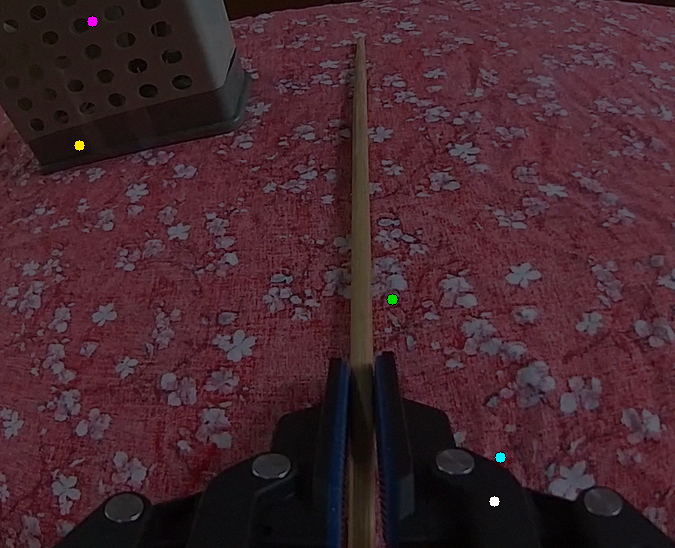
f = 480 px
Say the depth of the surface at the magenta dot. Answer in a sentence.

The surface at the magenta dot sits 15.9 cm from the camera.

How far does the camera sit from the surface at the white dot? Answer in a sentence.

The camera is separated from the surface at the white dot by 6.2 cm.

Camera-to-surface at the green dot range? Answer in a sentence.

As far as I can tell, the surface at the green dot is 14.0 cm from the camera.

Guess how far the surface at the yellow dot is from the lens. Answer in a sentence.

The distance from the camera to the surface at the yellow dot is 21.1 cm.

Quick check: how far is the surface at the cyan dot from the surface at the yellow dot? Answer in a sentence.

The distance from the surface at the cyan dot to the surface at the yellow dot is 22.8 cm.

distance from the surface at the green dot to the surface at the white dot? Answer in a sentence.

The Euclidean distance from the surface at the green dot to the surface at the white dot measures 8.2 cm.

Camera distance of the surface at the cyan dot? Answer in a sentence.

The surface at the cyan dot has a depth from the camera of 10.6 cm.

